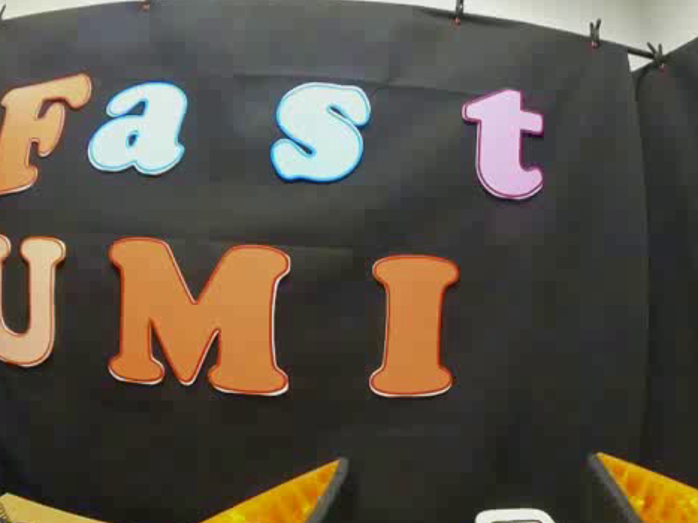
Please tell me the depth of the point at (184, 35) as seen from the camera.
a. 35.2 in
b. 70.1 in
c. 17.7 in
a
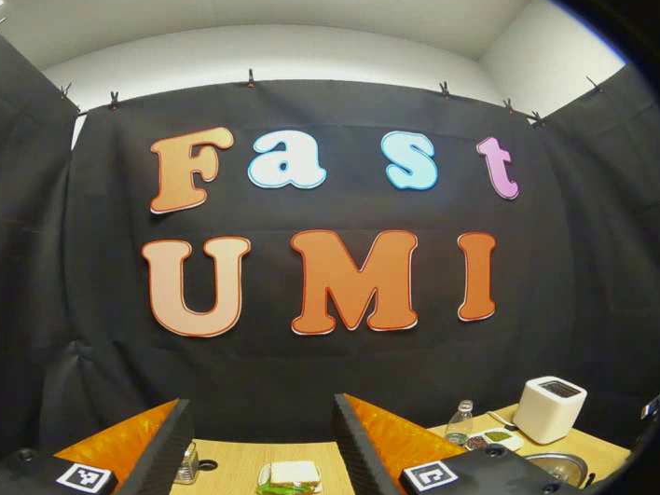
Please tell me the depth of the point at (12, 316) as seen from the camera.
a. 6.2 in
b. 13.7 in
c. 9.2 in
b
